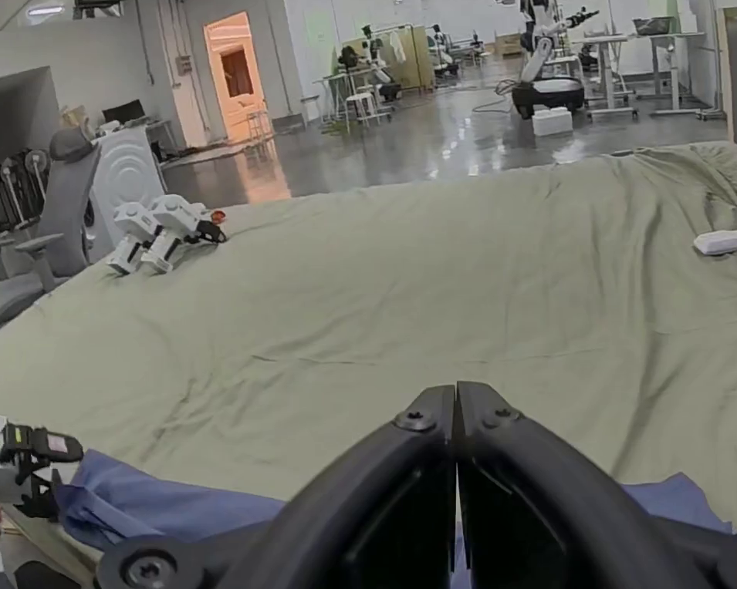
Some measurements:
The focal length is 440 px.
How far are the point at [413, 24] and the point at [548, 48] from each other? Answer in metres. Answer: about 4.029 metres
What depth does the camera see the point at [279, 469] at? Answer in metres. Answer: about 0.467 metres
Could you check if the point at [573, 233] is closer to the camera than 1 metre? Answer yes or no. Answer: yes
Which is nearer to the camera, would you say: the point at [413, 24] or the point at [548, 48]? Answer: the point at [548, 48]
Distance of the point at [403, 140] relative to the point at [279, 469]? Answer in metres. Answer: about 4.233 metres
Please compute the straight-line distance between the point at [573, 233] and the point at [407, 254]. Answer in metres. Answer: about 0.315 metres
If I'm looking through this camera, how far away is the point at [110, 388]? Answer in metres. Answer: about 0.668 metres
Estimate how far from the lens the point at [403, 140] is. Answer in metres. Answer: about 4.292 metres
